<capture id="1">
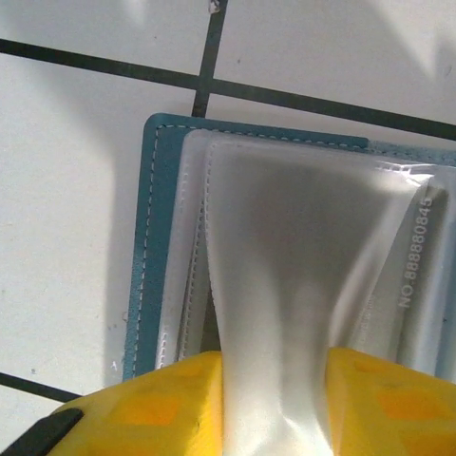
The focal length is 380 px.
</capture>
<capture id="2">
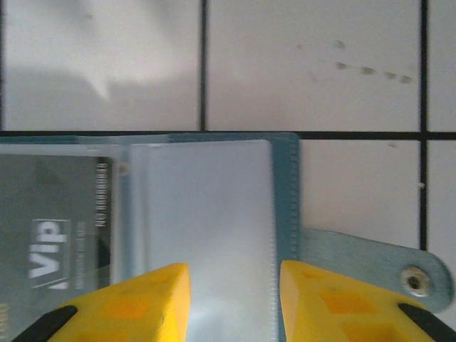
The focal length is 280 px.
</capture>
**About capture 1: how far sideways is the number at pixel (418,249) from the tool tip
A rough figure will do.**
4 centimeters to the right

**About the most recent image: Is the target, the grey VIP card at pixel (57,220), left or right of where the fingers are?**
left

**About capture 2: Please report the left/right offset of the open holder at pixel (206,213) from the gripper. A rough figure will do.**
1 centimeter to the left

